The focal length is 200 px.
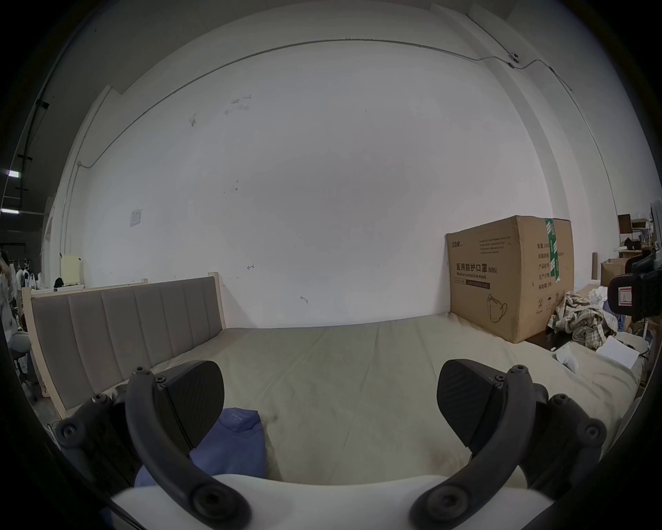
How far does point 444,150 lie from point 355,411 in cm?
153.5

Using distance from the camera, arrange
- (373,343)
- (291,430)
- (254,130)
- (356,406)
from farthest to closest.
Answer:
1. (254,130)
2. (373,343)
3. (356,406)
4. (291,430)

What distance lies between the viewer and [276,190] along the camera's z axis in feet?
3.820

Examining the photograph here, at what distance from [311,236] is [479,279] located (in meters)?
0.960

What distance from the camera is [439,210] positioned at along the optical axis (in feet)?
3.583

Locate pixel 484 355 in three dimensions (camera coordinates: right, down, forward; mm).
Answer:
(539, 317, 499)

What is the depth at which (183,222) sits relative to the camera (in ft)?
4.004

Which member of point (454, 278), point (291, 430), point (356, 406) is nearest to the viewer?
point (291, 430)

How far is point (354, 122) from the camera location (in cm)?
111.3

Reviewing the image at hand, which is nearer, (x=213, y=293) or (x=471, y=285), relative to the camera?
(x=471, y=285)

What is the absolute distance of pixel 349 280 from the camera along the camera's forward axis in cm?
114.4

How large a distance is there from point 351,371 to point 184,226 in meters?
1.510

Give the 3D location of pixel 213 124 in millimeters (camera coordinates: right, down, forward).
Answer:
(-1015, -1225, 1192)

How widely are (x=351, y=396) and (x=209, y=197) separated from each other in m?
1.483

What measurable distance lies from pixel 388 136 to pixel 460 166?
55.5 centimetres

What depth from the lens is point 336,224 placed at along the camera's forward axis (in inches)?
44.97

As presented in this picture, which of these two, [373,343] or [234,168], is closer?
[373,343]

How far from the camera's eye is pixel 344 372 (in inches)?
23.38

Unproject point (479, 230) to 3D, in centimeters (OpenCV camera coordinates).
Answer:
(71.2, -17.1, 75.8)

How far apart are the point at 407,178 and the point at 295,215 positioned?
74.4cm

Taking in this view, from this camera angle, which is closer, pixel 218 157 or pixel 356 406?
pixel 356 406

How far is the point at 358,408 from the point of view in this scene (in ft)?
1.331

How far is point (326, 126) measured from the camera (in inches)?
44.45
